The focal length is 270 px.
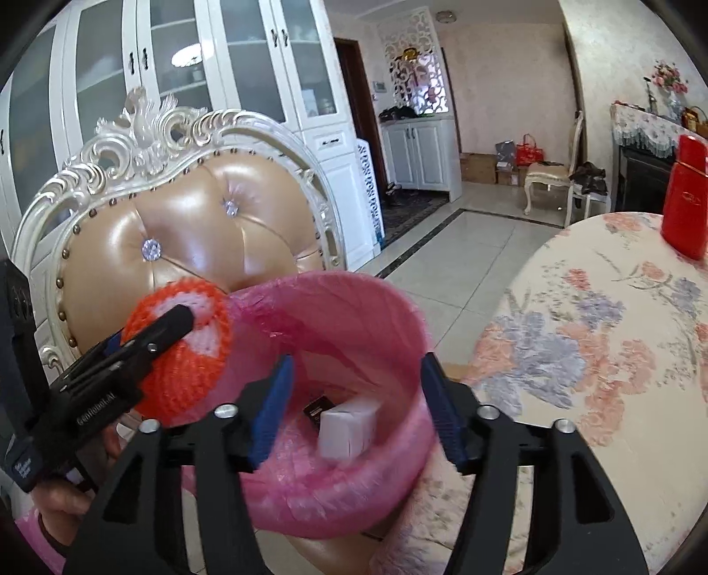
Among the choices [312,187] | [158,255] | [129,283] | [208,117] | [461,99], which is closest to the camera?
[129,283]

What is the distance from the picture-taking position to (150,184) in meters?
0.254

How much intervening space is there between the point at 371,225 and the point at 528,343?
5.935ft

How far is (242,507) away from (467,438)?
61mm

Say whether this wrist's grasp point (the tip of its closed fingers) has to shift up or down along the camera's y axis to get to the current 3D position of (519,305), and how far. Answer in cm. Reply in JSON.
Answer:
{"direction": "up", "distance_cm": 2.3}

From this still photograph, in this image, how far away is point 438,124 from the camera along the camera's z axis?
7.798ft

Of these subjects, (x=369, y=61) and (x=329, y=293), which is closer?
(x=329, y=293)

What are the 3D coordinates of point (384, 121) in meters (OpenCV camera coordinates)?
(0.326, -1.995, 2.737)

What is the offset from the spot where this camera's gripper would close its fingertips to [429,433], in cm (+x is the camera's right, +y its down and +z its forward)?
(4.4, 5.1, 1.9)

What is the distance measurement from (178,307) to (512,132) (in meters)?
4.098

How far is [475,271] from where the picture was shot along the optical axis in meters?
1.640

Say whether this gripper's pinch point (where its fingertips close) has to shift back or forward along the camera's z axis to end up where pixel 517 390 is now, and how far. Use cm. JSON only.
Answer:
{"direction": "forward", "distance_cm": 4.1}

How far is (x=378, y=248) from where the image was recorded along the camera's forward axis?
80.99 inches

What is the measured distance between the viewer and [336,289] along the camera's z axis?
0.918ft

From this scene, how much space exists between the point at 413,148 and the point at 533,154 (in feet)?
5.452

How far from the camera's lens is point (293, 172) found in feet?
1.372

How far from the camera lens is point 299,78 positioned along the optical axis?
1.148 m

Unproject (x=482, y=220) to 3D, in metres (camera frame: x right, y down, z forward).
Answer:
(1.169, -0.669, 2.291)

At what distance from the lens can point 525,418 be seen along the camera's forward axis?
0.150 m

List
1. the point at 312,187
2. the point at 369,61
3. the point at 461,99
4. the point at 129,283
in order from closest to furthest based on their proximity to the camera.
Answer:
1. the point at 129,283
2. the point at 312,187
3. the point at 369,61
4. the point at 461,99

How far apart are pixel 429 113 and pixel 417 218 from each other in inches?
54.88

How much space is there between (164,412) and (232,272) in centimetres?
20.3

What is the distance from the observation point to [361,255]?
193.6 cm

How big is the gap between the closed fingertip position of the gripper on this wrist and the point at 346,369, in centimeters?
21.9

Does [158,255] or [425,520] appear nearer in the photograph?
[425,520]

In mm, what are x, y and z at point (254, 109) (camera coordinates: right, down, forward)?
(-499, -893, 1045)
